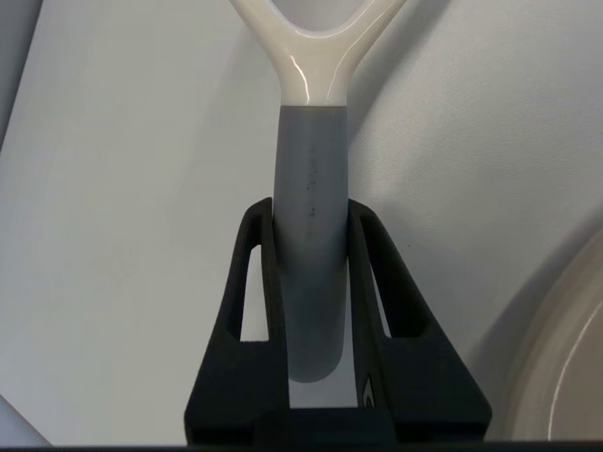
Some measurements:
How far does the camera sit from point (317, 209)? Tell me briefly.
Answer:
Approximately 10.9 cm.
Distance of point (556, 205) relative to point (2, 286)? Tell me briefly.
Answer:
Approximately 25.2 cm.
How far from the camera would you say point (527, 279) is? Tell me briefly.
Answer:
Maybe 12.3 cm.
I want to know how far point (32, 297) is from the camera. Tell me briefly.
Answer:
It's about 20.0 cm away.
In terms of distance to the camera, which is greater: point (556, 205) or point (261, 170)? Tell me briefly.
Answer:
Point (261, 170), by depth.
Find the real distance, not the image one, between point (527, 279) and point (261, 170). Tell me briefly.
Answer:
It's about 9.3 cm.
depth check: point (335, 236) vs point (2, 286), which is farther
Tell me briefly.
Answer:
The farther one is point (2, 286).
